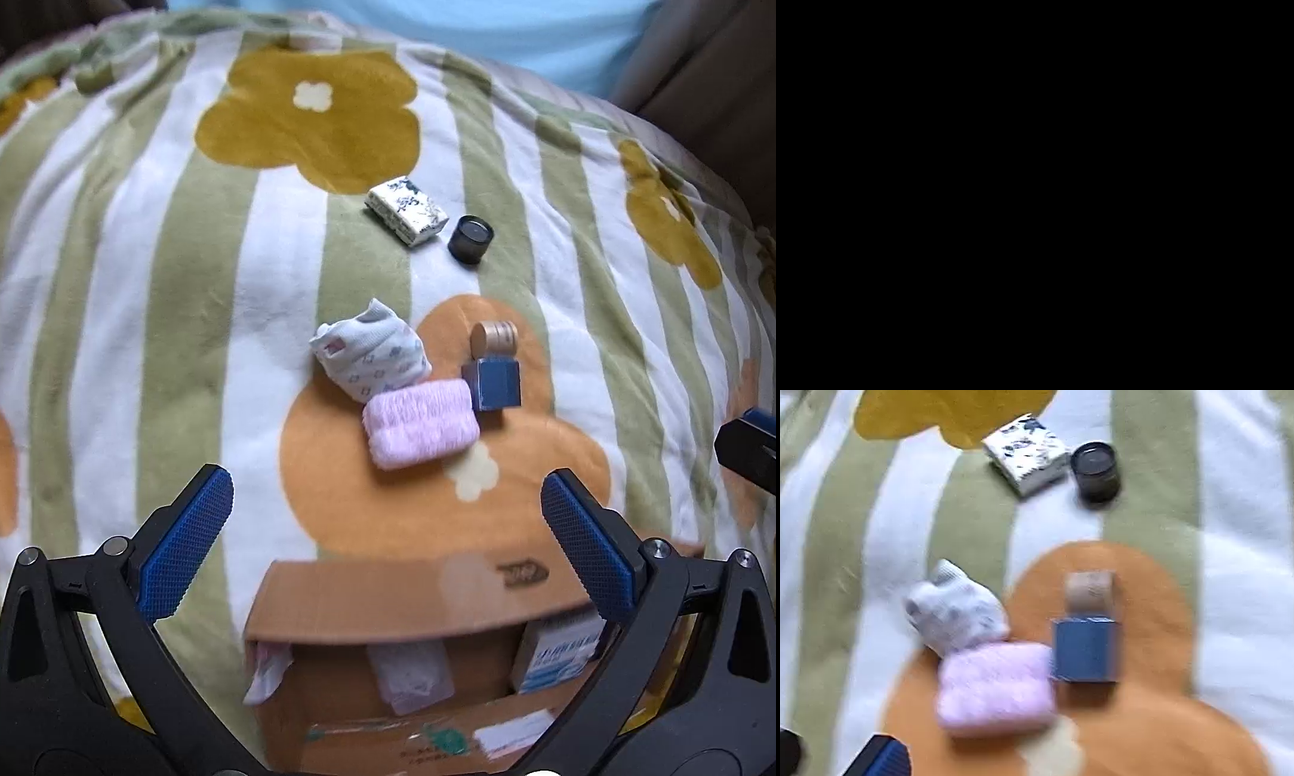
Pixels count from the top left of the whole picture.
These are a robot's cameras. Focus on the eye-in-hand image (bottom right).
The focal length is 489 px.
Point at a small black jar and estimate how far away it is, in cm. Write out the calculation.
Pixel: (1095, 469)
Endpoints: (1089, 442), (1102, 506)
Size in the image = sqrt((1102 - 1089)^2 + (506 - 442)^2) = 65 px
Physical size ≈ 4.8 cm
Depth = focal length * physical size / size in the image = 489 * 4.8 / 65 = 36.1 cm
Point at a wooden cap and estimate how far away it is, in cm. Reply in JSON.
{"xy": [1088, 592], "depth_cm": 30.2}
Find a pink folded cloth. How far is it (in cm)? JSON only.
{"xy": [995, 689], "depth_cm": 29.3}
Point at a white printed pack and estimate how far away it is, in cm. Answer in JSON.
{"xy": [1025, 455], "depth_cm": 35.6}
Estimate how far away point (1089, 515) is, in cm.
35.0
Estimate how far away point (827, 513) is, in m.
0.387
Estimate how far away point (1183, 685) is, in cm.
30.1
